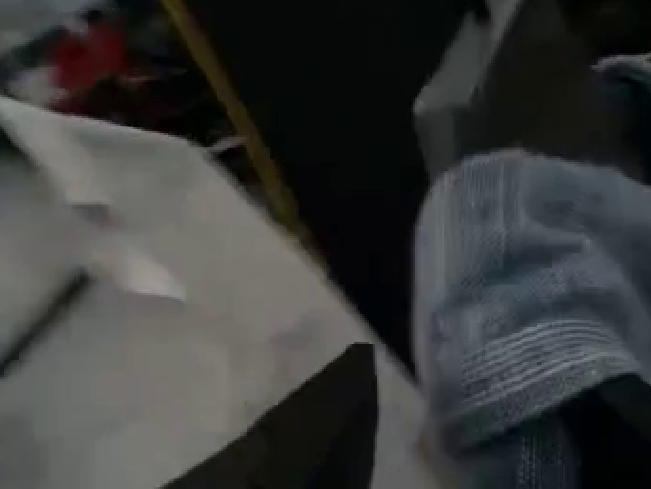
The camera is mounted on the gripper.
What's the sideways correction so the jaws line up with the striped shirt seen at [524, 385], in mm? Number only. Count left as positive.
-7
